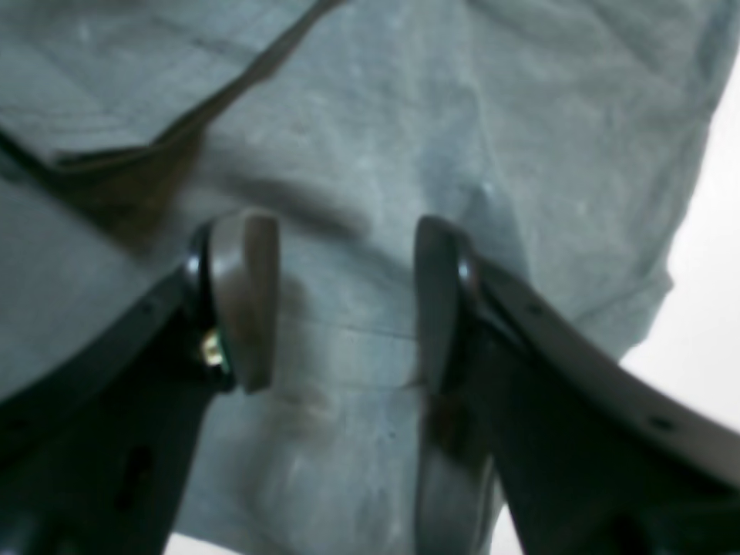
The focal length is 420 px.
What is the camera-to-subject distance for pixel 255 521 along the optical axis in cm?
15.2

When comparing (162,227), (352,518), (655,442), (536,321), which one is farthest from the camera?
(352,518)

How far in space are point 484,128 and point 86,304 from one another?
0.143m

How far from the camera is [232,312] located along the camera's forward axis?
8.0 centimetres

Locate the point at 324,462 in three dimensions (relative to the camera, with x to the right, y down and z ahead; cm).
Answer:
(-1.7, 6.8, 15.6)

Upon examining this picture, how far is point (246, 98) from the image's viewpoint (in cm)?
13.1

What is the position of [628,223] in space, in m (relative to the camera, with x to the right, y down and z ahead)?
(0.104, -0.022, 0.176)

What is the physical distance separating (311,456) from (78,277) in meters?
0.099

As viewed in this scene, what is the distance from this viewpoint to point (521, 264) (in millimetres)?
152

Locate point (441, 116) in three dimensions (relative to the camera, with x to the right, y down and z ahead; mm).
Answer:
(24, -56, 149)

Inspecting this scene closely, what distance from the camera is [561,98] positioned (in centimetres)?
16.3

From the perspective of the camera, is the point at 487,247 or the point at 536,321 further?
the point at 487,247

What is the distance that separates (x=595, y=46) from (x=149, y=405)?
18.9 cm

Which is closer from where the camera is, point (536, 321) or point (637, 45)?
point (536, 321)

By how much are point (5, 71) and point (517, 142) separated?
0.164 meters

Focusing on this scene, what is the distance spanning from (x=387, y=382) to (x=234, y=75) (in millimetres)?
115

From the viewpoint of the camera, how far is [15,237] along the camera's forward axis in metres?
0.120

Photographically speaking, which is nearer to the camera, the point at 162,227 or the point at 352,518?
the point at 162,227

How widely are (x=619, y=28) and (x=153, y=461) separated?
0.670ft

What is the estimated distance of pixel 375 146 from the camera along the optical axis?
14.4cm

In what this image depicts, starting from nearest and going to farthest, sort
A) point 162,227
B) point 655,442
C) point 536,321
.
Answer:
point 655,442 → point 536,321 → point 162,227

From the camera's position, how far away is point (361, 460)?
159 mm

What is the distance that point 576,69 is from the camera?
163 mm
